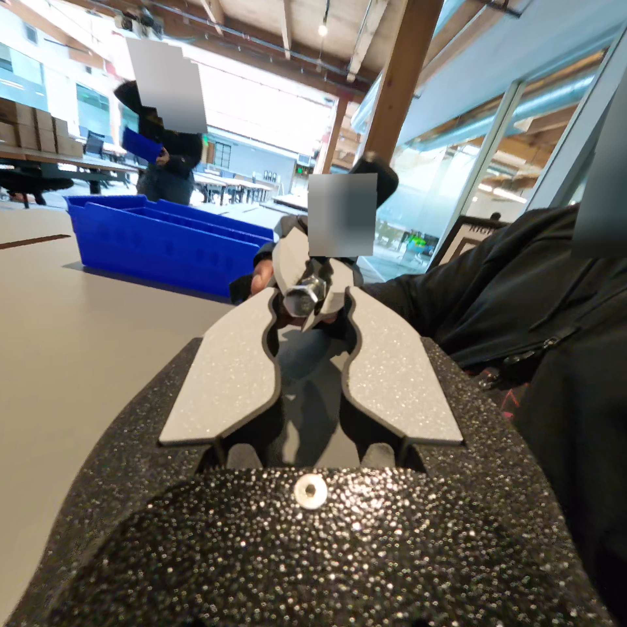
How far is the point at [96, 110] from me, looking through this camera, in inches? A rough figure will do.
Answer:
193 in.
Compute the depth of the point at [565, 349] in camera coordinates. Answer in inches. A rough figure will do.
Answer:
10 in.
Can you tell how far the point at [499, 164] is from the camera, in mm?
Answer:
3725 mm.
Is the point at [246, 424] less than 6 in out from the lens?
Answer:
Yes.
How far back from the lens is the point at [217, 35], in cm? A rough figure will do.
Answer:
451 cm.
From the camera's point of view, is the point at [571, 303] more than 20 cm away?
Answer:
Yes.
